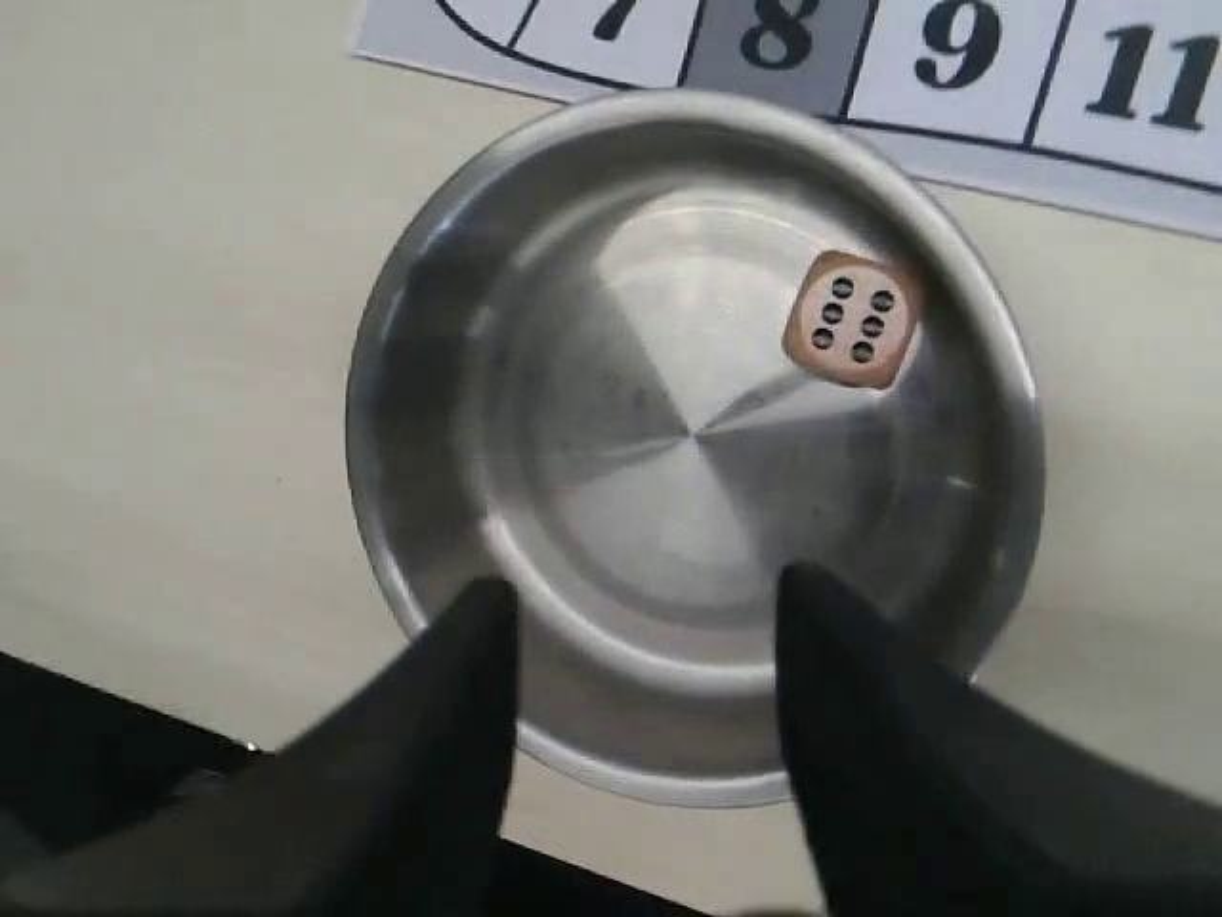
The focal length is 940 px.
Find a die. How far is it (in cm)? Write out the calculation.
Position in the image: (854, 318)
Opposite edges: (830, 379), (875, 262)
Size in pixels = sqrt((875 - 830)^2 + (379 - 262)^2) = 125 px
Physical size: about 3.0 cm
Distance from the camera = focal length * physical size / size in pixels = 940 * 3.0 / 125 = 22.6 cm
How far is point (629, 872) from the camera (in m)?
0.300
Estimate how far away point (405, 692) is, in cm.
8.7
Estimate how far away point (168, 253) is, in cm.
33.2
